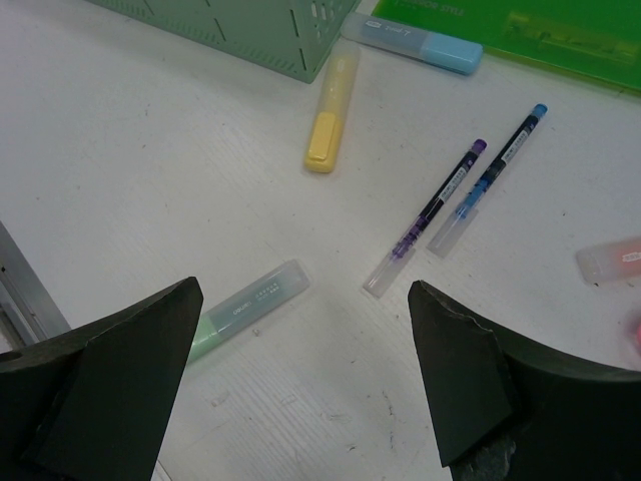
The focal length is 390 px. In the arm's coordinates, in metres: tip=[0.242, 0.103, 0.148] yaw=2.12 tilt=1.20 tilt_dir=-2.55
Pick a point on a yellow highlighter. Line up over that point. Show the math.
Yellow highlighter: at (329, 125)
Going straight down, the gripper lands at: (332, 328)
Error right in the picture: about -0.001 m
Error up in the picture: about 0.152 m
Picture right, in the arm's axes = (cos(yaw), sin(yaw)) = (cos(2.12), sin(2.12)) = (-0.522, 0.853)
Picture up, in the arm's axes = (-sin(yaw), cos(yaw)) = (-0.853, -0.522)
Move = error right * picture right + error up * picture up = -0.001 * (-0.522, 0.853) + 0.152 * (-0.853, -0.522) = (-0.129, -0.080) m
New position = tip + move = (0.242, 0.103) + (-0.129, -0.080) = (0.113, 0.023) m
Length of the move = sqrt((-0.129)^2 + (-0.080)^2) = 0.152 m
Lined up before the move (within 0.02 m)? 0.152 >= 0.02, so no
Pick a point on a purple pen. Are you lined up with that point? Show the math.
Purple pen: at (426, 215)
Going straight down, the gripper lands at: (332, 328)
Error right in the picture: about 0.069 m
Error up in the picture: about 0.078 m
Picture right, in the arm's axes = (cos(yaw), sin(yaw)) = (cos(2.12), sin(2.12)) = (-0.522, 0.853)
Picture up, in the arm's axes = (-sin(yaw), cos(yaw)) = (-0.853, -0.522)
Move = error right * picture right + error up * picture up = 0.069 * (-0.522, 0.853) + 0.078 * (-0.853, -0.522) = (-0.103, 0.018) m
New position = tip + move = (0.242, 0.103) + (-0.103, 0.018) = (0.139, 0.121) m
Length of the move = sqrt((-0.103)^2 + 0.018^2) = 0.105 m
Lined up (within 0.02 m)? 0.105 >= 0.02, so no
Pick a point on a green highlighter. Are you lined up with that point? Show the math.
Green highlighter: at (245, 306)
Going straight down, the gripper lands at: (332, 328)
Error right in the picture: about -0.062 m
Error up in the picture: about 0.016 m
Picture right, in the arm's axes = (cos(yaw), sin(yaw)) = (cos(2.12), sin(2.12)) = (-0.522, 0.853)
Picture up, in the arm's axes = (-sin(yaw), cos(yaw)) = (-0.853, -0.522)
Move = error right * picture right + error up * picture up = -0.062 * (-0.522, 0.853) + 0.016 * (-0.853, -0.522) = (0.019, -0.061) m
New position = tip + move = (0.242, 0.103) + (0.019, -0.061) = (0.261, 0.042) m
Length of the move = sqrt(0.019^2 + (-0.061)^2) = 0.064 m
Lined up (within 0.02 m)? 0.064 >= 0.02, so no
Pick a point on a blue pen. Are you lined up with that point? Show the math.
Blue pen: at (488, 175)
Going straight down, the gripper lands at: (332, 328)
Error right in the picture: about 0.115 m
Error up in the picture: about 0.108 m
Picture right, in the arm's axes = (cos(yaw), sin(yaw)) = (cos(2.12), sin(2.12)) = (-0.522, 0.853)
Picture up, in the arm's axes = (-sin(yaw), cos(yaw)) = (-0.853, -0.522)
Move = error right * picture right + error up * picture up = 0.115 * (-0.522, 0.853) + 0.108 * (-0.853, -0.522) = (-0.152, 0.042) m
New position = tip + move = (0.242, 0.103) + (-0.152, 0.042) = (0.090, 0.145) m
Length of the move = sqrt((-0.152)^2 + 0.042^2) = 0.158 m
Lined up (within 0.02 m)? 0.158 >= 0.02, so no
